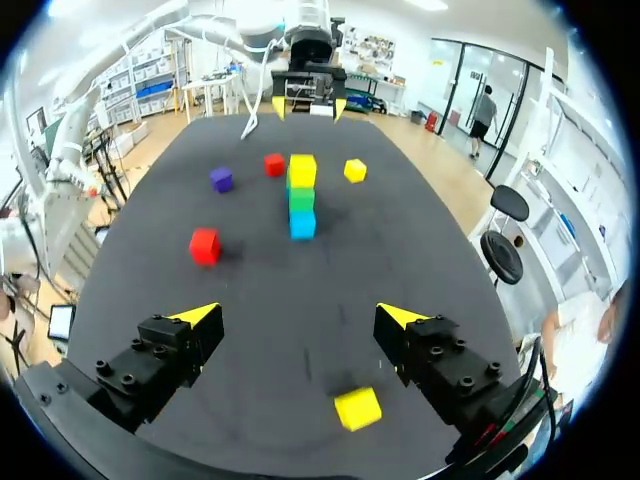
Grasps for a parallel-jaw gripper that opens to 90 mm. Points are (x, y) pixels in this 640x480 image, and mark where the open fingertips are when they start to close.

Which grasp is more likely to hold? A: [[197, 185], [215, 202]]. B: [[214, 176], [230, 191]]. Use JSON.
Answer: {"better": "B", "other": "misses"}

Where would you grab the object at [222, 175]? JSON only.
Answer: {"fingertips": [[208, 190], [234, 178]]}

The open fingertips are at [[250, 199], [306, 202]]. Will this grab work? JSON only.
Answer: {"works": false, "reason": "misses"}

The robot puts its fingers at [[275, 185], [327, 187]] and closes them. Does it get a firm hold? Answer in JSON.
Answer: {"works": true}

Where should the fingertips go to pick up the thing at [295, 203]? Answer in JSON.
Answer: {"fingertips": [[282, 189], [322, 189]]}

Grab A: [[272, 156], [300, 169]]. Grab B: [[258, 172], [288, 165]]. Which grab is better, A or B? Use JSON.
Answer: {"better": "B", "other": "misses"}

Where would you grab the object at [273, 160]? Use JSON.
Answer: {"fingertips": [[261, 171], [286, 166]]}

